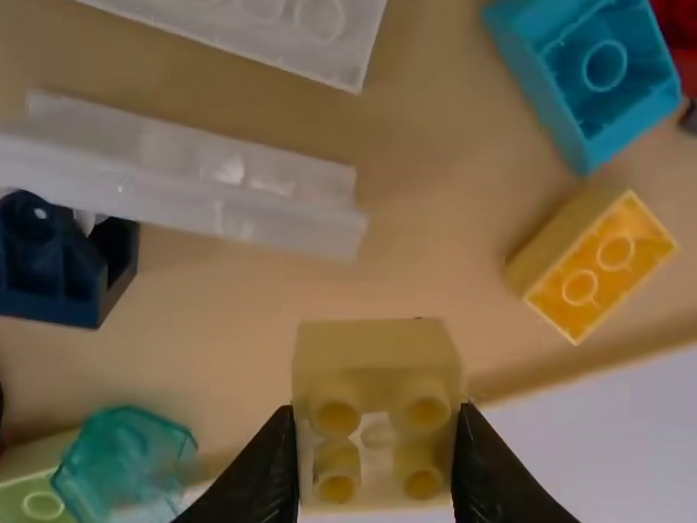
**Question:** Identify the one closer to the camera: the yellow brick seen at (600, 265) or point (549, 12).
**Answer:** It's point (549, 12).

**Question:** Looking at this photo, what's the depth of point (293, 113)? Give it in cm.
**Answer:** 14.3 centimeters from the camera.

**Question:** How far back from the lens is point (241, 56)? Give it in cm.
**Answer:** About 13.6 centimeters from the camera.

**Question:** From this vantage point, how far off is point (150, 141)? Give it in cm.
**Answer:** About 13.8 centimeters.

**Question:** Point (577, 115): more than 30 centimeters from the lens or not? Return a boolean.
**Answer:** false

